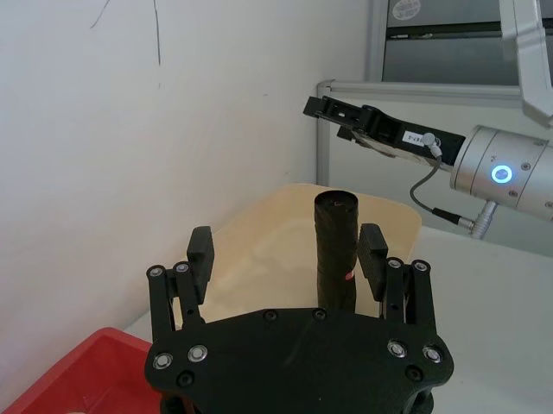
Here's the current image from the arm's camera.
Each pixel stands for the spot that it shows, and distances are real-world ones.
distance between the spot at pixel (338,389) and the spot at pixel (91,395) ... 357 millimetres
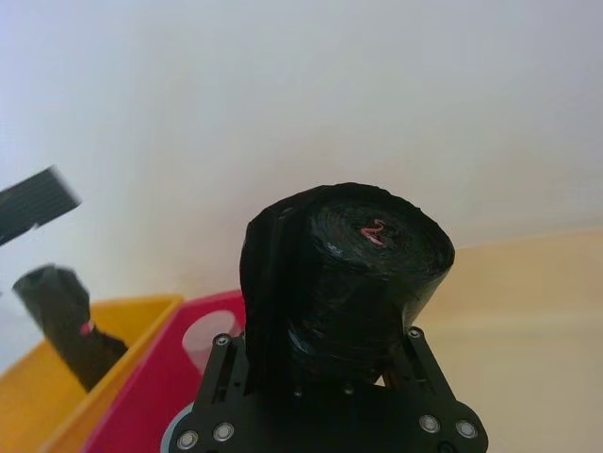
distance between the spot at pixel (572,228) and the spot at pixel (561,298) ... 68 millimetres
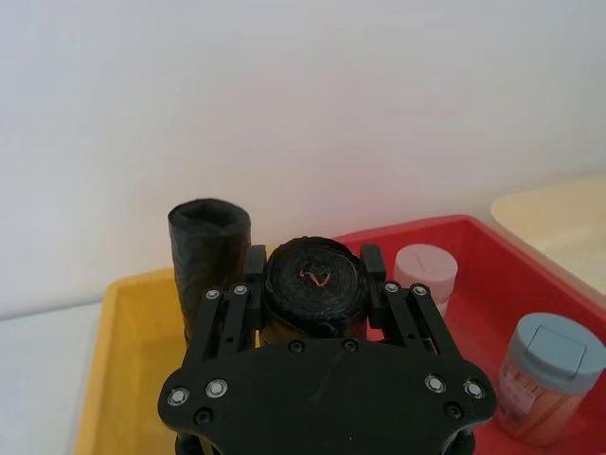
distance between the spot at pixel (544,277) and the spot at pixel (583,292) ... 31 millimetres
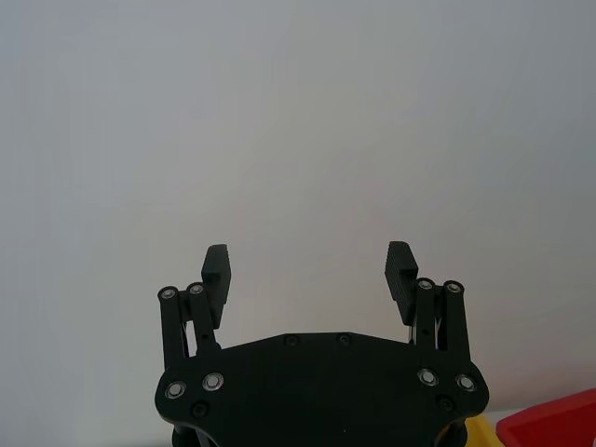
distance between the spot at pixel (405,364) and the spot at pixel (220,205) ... 293 millimetres
